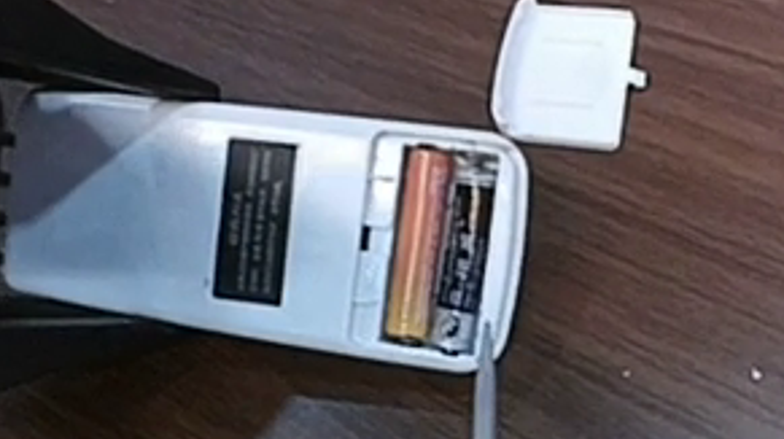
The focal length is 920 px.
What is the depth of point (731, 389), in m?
0.203
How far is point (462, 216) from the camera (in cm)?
20.3
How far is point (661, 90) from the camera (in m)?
0.251
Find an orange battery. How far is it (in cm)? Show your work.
Location: (424, 197)
Edges: (407, 339), (430, 149)
Size in the image = sqrt((430 - 407)^2 + (339 - 149)^2) = 191 px
Physical size: about 4.3 cm
Depth = focal length * physical size / size in the image = 920 * 4.3 / 191 = 20.7 cm
